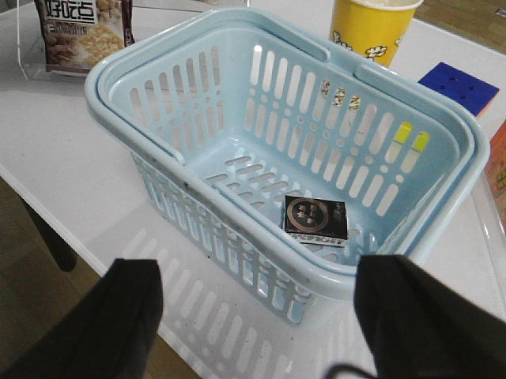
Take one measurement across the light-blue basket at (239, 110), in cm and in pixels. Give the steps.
Real size ≈ 25.8 cm
Opposite edges: (195, 243), (348, 51)
Size in pixels = √((348 − 195)² + (243 − 51)²) = 246 px
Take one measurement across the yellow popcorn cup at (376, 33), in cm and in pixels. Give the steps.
Real size ≈ 9.8 cm
Opposite edges: (330, 33), (403, 33)
Size in pixels = 403 − 330 = 73 px
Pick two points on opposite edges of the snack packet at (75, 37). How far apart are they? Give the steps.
Real size ≈ 13.2 cm
Opposite edges: (43, 37), (132, 37)
Size in pixels = 132 − 43 = 89 px
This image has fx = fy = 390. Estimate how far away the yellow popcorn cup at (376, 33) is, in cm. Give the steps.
Distance = focal length × real size / size in pixels = 390 × 9.8 / 73 = 52.4 cm
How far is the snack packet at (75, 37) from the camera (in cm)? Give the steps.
Distance = focal length × real size / size in pixels = 390 × 13.2 / 89 = 57.8 cm
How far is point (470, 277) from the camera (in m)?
0.452
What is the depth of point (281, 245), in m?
0.248
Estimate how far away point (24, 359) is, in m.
0.072
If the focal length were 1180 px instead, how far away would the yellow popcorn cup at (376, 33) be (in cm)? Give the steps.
Distance = focal length × real size / size in pixels = 1180 × 9.8 / 73 = 158.4 cm
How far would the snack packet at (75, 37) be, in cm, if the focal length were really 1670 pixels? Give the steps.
Distance = focal length × real size / size in pixels = 1670 × 13.2 / 89 = 247.7 cm
